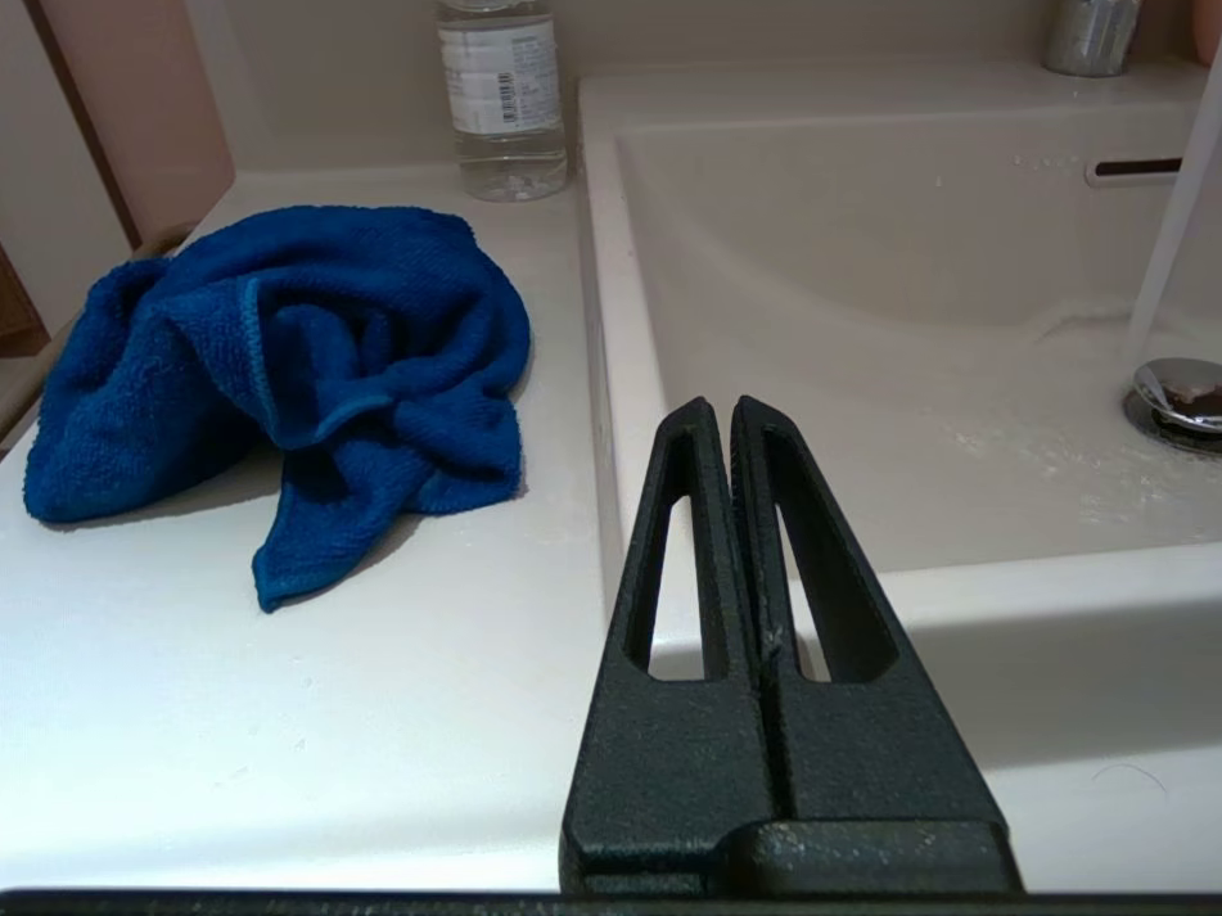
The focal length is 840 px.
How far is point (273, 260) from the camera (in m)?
0.282
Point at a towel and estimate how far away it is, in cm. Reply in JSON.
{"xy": [315, 350], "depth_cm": 26.4}
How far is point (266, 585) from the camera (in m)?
0.230
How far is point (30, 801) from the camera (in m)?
0.190
